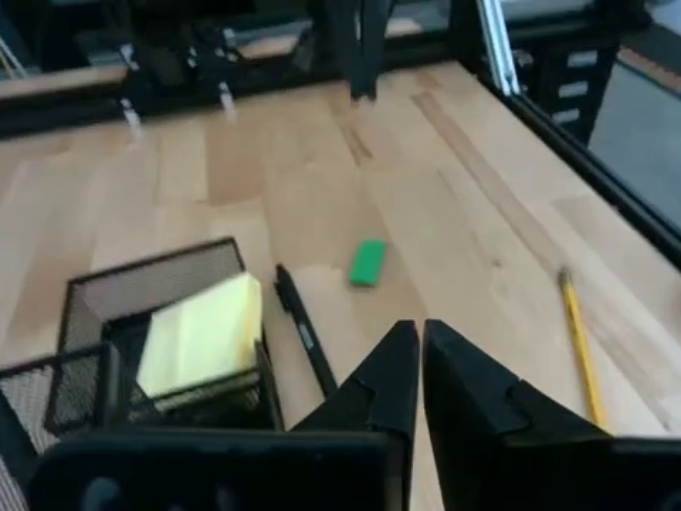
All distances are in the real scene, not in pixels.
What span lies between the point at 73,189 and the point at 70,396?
0.32m

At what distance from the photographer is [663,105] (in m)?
2.08

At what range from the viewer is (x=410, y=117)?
506mm

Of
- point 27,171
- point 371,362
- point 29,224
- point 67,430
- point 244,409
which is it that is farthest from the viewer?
point 27,171

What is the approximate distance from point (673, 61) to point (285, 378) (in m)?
3.04

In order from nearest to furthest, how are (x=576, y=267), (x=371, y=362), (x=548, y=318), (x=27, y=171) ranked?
(x=371, y=362) → (x=548, y=318) → (x=576, y=267) → (x=27, y=171)

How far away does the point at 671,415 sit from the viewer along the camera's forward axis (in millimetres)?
241

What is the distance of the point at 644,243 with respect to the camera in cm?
33.6

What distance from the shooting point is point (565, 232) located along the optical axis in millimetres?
353

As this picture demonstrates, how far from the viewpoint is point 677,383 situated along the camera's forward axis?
25.4 cm

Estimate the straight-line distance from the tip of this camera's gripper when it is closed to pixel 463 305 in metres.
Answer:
0.21

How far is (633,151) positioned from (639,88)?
0.64 metres

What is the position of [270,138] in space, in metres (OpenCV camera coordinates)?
(-0.073, -0.124, 0.498)

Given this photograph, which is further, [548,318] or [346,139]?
[346,139]

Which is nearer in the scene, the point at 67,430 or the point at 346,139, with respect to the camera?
the point at 67,430

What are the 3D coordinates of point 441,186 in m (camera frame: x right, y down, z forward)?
(0.093, -0.062, 0.411)

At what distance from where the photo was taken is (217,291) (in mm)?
296

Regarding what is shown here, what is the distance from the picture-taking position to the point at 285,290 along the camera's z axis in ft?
1.08

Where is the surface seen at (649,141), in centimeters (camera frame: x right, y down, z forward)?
(133.0, -49.3, 186.9)

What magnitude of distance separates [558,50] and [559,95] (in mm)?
69

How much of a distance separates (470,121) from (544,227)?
179mm

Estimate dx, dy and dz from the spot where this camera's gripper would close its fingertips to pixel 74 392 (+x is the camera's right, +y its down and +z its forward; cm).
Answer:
(-13.0, 3.7, 9.2)

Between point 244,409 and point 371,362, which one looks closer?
point 371,362

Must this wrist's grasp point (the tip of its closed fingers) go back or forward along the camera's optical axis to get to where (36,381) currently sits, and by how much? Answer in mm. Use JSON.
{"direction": "forward", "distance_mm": 85}

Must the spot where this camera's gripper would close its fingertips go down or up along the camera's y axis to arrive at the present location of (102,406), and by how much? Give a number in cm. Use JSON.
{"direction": "down", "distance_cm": 3.5}

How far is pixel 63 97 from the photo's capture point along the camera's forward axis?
0.58 m

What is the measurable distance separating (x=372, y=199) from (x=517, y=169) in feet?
0.46
